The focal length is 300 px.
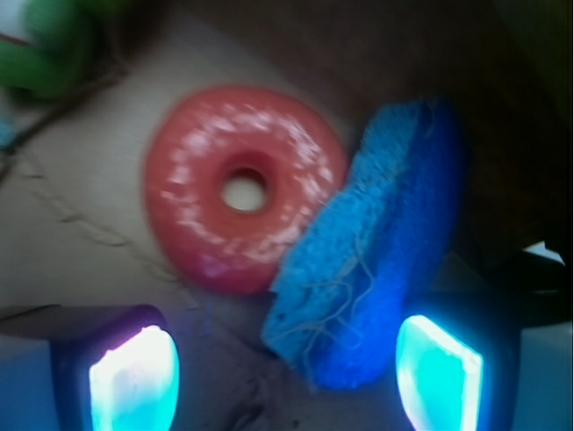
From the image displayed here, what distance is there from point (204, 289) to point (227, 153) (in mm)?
39

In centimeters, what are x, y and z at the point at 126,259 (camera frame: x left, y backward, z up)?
(4.0, -7.9, -1.1)

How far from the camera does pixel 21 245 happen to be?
71 mm

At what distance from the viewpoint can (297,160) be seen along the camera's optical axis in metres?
0.077

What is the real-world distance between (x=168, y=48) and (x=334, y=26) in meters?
0.048

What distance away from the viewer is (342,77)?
84 millimetres

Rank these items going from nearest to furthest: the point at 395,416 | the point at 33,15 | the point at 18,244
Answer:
the point at 33,15, the point at 18,244, the point at 395,416

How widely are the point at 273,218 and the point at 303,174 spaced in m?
0.014

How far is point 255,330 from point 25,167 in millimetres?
77

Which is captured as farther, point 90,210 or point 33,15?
point 90,210

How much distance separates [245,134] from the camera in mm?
75

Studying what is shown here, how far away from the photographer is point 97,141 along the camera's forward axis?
8.0 cm

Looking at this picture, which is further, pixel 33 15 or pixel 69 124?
pixel 69 124

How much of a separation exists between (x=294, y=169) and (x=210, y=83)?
0.127ft

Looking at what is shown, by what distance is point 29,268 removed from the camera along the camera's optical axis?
0.234 feet

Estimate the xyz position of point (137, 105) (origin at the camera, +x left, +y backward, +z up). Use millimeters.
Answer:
(39, -84, 33)

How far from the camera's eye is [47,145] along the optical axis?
0.076m

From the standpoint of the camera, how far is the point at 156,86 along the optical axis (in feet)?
0.278

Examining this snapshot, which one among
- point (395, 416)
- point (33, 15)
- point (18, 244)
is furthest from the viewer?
point (395, 416)

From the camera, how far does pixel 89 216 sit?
0.077 m

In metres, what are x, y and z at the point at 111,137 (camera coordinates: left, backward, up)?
(0.045, -0.081, 0.023)

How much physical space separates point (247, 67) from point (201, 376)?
0.296 ft
